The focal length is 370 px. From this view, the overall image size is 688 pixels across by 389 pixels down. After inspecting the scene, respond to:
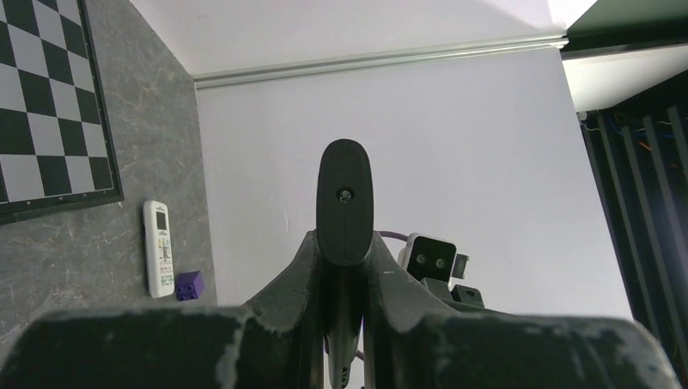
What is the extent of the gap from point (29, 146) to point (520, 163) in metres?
0.895

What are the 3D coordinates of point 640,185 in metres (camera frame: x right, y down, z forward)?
(1.672, -0.053, 2.042)

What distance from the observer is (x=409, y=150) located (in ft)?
2.911

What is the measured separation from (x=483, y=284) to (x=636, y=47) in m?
1.248

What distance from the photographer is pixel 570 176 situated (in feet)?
2.888

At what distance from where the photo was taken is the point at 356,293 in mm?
99

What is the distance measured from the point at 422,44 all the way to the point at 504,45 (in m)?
0.214

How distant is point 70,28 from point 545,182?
0.923 m

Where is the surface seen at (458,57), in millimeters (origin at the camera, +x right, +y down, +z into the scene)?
(286, -342, 919)

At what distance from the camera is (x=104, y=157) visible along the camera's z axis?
1.341ft

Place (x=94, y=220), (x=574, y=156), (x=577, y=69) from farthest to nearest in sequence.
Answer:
(x=577, y=69) → (x=574, y=156) → (x=94, y=220)

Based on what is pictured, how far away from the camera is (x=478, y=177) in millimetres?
879

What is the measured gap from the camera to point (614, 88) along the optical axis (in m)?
1.815

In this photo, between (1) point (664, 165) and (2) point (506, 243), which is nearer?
(2) point (506, 243)

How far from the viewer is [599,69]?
1546 mm

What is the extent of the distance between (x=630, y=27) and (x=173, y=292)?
1759 millimetres

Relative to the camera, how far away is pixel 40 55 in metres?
0.333

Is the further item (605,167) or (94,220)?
(605,167)

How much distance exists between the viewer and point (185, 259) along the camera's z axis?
2.122 ft

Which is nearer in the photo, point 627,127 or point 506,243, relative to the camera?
point 506,243

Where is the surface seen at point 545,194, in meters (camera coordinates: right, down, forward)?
(0.483, 0.000, 0.874)

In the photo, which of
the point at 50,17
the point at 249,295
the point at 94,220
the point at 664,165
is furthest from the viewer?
the point at 664,165

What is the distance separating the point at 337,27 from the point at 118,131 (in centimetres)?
48.4
